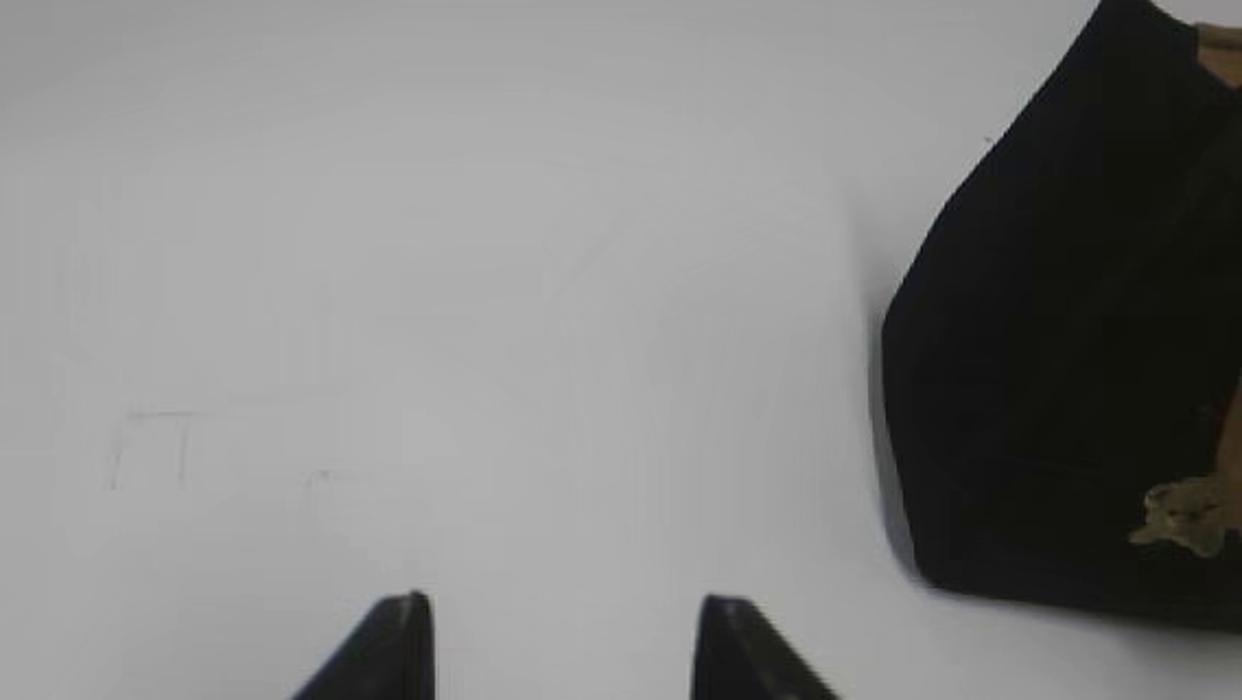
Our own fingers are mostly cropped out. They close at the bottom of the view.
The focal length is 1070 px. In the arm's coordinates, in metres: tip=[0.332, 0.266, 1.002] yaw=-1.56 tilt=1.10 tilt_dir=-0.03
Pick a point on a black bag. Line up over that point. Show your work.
Black bag: pixel (1065, 331)
Going straight down, the gripper lands: below the picture
Offset right in the picture ~ 0.177 m
Offset up in the picture ~ 0.196 m
Picture right, in the arm's axes = (cos(yaw), sin(yaw)) = (cos(-1.56), sin(-1.56)) = (0.011, -1.000)
Picture up, in the arm's axes = (-sin(yaw), cos(yaw)) = (1.000, 0.011)
Move = offset right * picture right + offset up * picture up = 0.177 * (0.011, -1.000) + 0.196 * (1.000, 0.011) = (0.198, -0.175) m
New position = tip + move = (0.332, 0.266) + (0.198, -0.175) = (0.530, 0.091) m
Distance to move = sqrt(0.198**2 + (-0.175)**2) = 0.264 m
Lined up already (within 0.02 m)? 0.264 >= 0.02, so no
